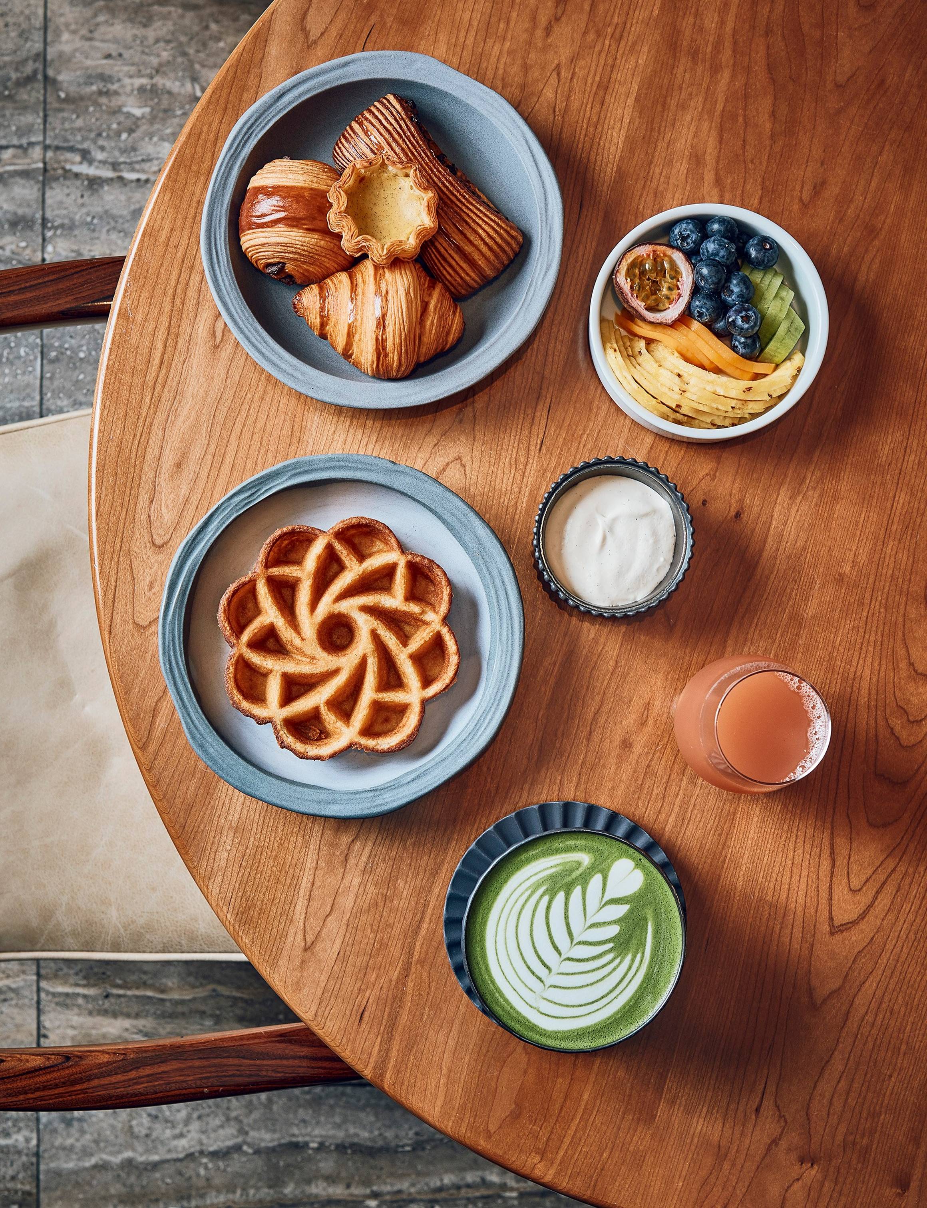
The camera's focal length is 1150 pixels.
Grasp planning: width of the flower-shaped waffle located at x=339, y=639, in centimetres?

15.1 centimetres

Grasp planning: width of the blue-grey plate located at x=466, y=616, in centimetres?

22.3 centimetres

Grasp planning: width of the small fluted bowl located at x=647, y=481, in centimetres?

10.0 centimetres

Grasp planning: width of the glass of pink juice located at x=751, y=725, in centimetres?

8.2 centimetres

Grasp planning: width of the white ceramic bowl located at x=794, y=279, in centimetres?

14.3 centimetres

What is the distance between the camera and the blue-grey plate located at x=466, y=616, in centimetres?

72.9 centimetres

